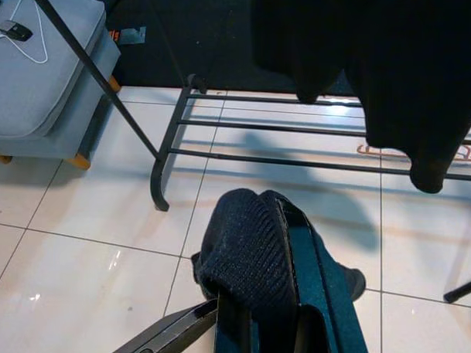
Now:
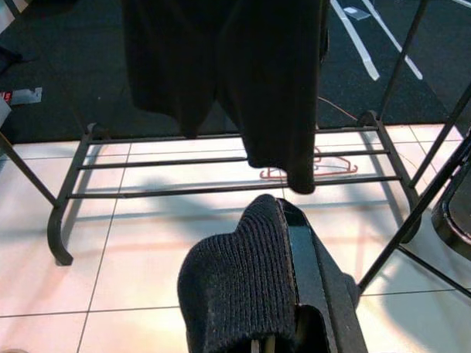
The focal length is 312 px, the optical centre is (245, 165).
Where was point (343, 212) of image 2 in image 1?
[450, 207]
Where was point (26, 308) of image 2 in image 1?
[132, 241]
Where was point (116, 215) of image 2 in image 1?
[208, 171]
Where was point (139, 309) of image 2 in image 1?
hidden
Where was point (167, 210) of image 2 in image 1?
[258, 173]
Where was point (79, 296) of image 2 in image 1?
[173, 240]
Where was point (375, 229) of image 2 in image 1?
out of view
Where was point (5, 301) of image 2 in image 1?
[116, 231]
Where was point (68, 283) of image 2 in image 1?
[164, 227]
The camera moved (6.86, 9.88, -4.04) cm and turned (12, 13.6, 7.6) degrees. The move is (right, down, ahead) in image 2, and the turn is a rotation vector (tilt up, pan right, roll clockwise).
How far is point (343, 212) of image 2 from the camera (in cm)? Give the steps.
Same point in image 1: (450, 207)
Lens distortion: small
Without the rotation = (450, 207) rotated by (-12, -13.6, -7.6) degrees = (370, 246)
Parallax in y = 246 - 212 = 34 px
Pixels from centre = 246 - 165 = 81 px
Depth = (focal length · move down - pixels from centre · move ahead) / parallax = (312 · 9.88 - 81 · (-4.04)) / 34 = (3082.56 - (-327.24)) / 34 = 3409.8 / 34 = 100.3 cm
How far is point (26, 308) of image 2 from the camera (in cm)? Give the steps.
Same point in image 1: (132, 241)
Lens distortion: small
Without the rotation = (132, 241) rotated by (-12, -13.6, -7.6) degrees = (42, 355)
Parallax in y = 355 - 308 = 47 px
Pixels from centre = 355 - 165 = 190 px
Depth = (focal length · move down - pixels from centre · move ahead) / parallax = (312 · 9.88 - 190 · (-4.04)) / 47 = (3082.56 - (-767.6)) / 47 = 3850.16 / 47 = 81.9 cm
